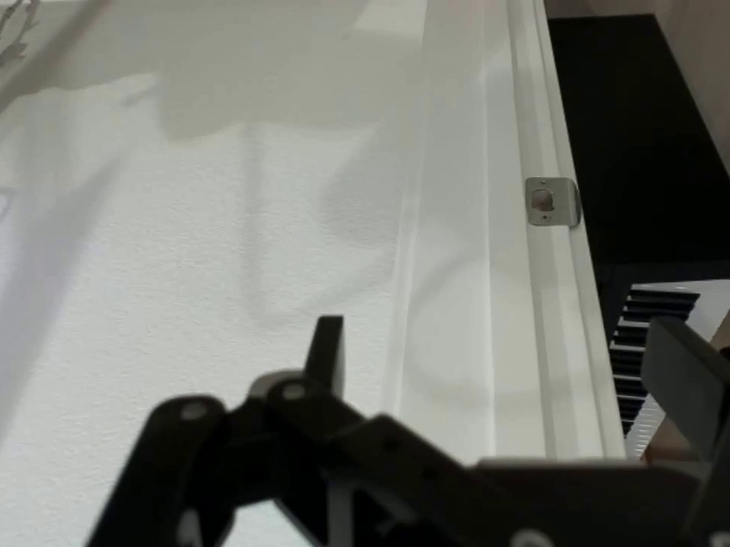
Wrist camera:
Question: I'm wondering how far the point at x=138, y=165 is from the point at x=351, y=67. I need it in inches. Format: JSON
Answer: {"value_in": 14.7}

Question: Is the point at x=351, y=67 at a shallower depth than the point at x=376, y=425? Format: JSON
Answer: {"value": false}

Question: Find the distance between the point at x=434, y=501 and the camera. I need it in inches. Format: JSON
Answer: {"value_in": 3.1}

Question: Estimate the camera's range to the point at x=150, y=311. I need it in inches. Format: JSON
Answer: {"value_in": 24.2}

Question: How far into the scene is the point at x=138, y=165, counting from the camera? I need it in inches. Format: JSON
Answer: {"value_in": 31.9}

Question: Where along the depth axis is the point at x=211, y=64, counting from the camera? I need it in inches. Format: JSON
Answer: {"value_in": 39.1}

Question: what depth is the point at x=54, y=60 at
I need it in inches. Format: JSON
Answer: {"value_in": 42.6}

